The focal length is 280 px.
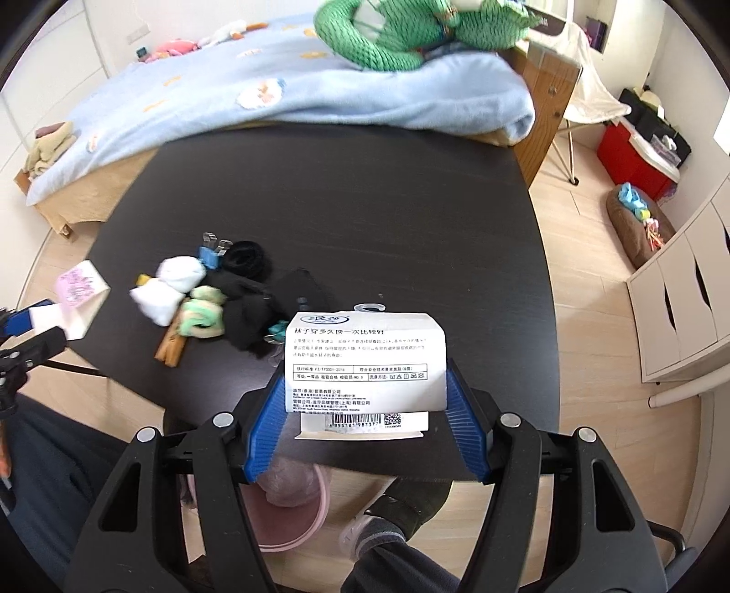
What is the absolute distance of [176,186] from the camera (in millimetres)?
299

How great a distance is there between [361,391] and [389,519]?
42.3 centimetres

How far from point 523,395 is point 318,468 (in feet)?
0.848

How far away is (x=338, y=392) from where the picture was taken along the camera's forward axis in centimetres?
10.3

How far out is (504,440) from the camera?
6.6 cm

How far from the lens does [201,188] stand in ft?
0.955

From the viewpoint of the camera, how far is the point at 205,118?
1.138 ft

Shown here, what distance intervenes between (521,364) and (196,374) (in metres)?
0.257

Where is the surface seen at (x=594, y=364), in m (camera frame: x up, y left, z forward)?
(-0.184, -0.616, 0.547)

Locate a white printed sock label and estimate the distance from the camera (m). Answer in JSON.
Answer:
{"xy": [365, 361], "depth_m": 0.106}

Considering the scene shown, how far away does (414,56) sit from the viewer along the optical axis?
1.140ft

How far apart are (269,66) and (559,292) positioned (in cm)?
92.9

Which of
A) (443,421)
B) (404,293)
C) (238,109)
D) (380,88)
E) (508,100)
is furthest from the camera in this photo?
(238,109)

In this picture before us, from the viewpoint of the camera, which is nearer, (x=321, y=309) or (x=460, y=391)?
(x=460, y=391)

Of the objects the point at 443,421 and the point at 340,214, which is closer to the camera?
the point at 443,421

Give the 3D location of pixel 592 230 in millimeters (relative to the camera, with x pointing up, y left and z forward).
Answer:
(235, -824, 746)

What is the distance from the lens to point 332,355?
0.106 meters

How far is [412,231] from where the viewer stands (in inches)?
9.71
